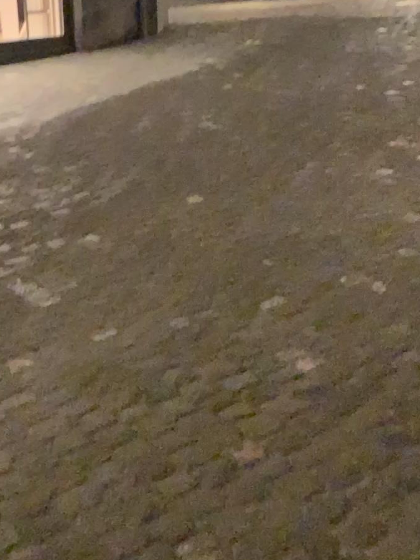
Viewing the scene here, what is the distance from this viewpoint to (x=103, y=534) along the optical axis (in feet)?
6.95

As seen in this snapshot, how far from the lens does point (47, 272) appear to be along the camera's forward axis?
12.2 ft

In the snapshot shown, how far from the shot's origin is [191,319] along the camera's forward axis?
3.15 metres

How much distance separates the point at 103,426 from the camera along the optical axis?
2568 millimetres

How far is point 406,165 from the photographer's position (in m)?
4.60

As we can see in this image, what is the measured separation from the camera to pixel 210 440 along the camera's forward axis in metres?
2.44
